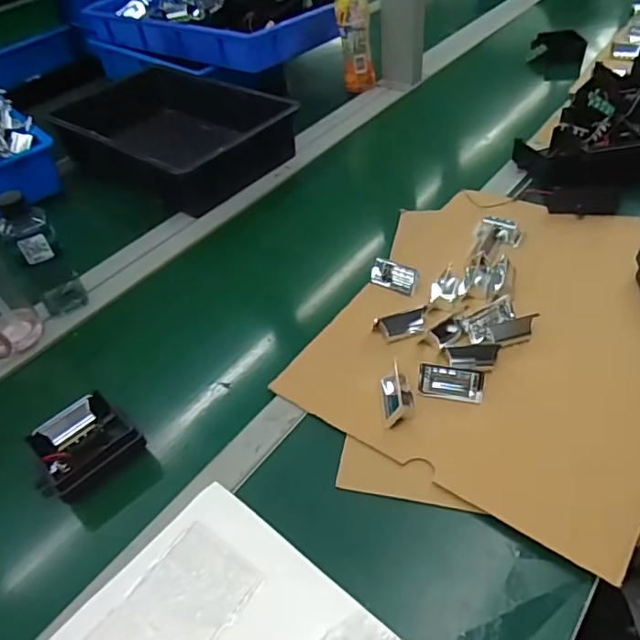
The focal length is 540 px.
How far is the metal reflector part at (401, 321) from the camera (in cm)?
62.3
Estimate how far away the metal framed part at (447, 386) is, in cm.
55.4
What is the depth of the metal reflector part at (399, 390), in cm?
55.4
